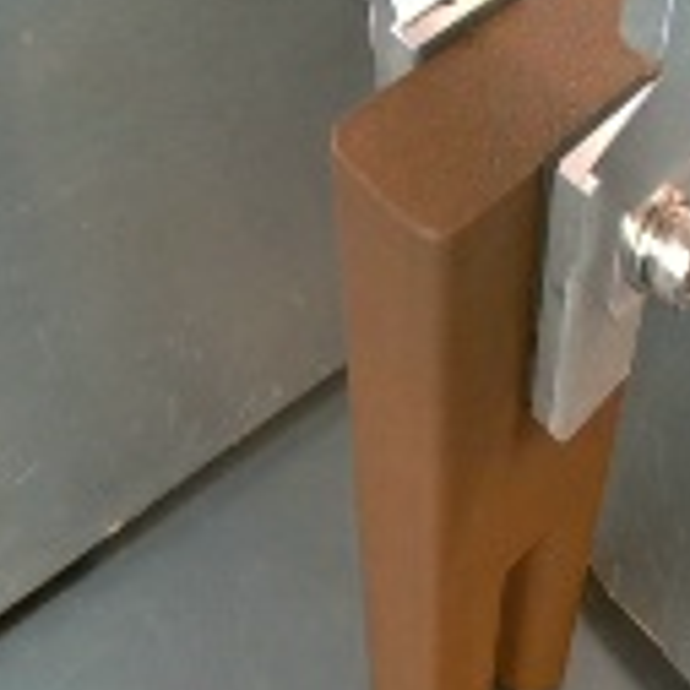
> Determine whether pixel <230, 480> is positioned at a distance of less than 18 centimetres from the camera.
no
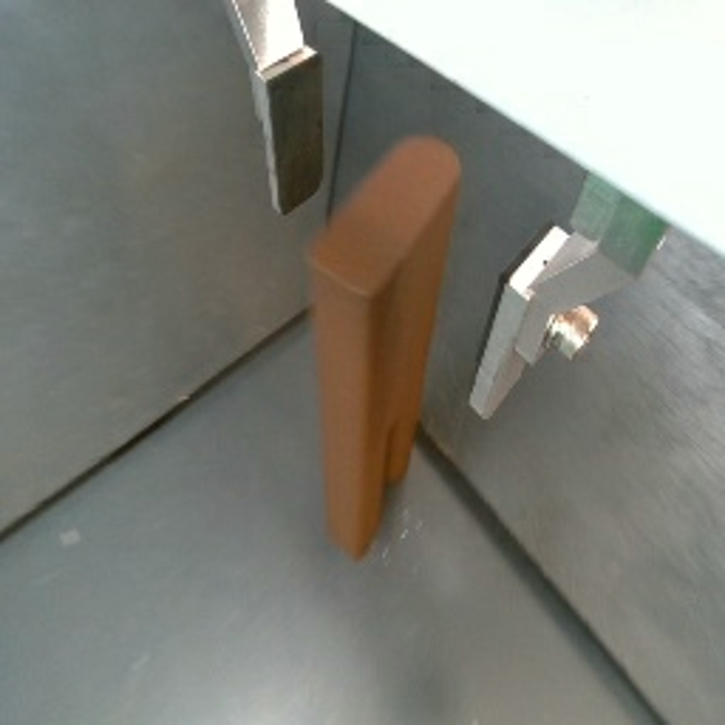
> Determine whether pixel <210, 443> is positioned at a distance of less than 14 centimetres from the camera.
no
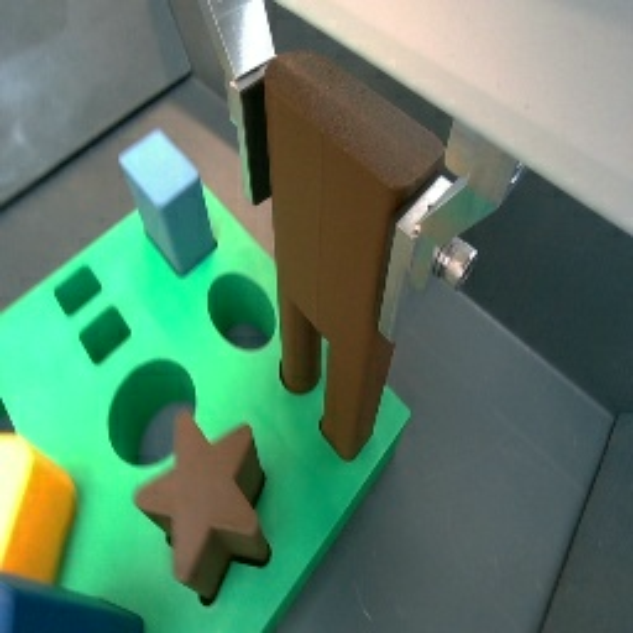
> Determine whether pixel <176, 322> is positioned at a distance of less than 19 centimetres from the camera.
no
